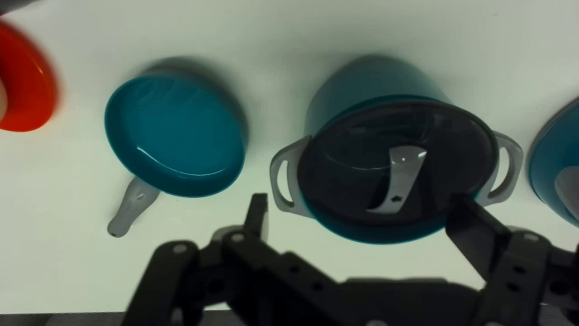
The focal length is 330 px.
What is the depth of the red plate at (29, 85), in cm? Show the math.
Physical size ≈ 8.0 cm
Edges: (29, 39), (29, 131)
Apparent size = 131 - 39 = 92 px
Distance = focal length × physical size / apparent size = 330 × 8.0 / 92 = 28.7 cm
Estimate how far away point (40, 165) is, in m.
0.33
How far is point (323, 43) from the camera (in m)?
0.24
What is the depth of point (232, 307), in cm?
11.5
